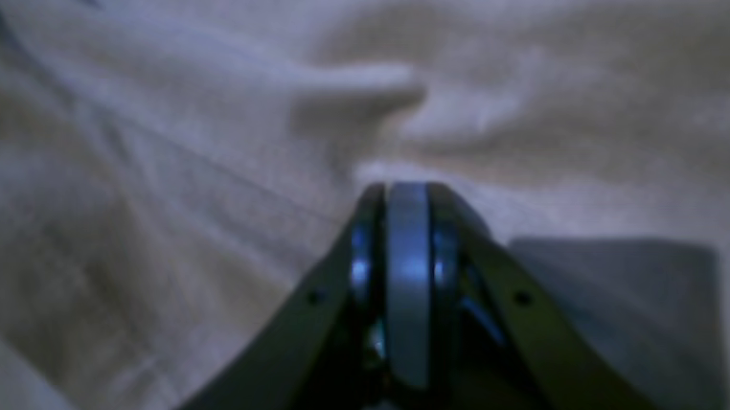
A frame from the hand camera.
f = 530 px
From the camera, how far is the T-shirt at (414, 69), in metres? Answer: 0.112m
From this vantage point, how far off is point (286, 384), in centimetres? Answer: 6.5cm
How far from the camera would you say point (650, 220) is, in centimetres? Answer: 10.4cm
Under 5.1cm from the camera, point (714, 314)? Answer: No
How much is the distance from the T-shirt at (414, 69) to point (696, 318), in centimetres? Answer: 7.9cm
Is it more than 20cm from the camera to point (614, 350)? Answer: No
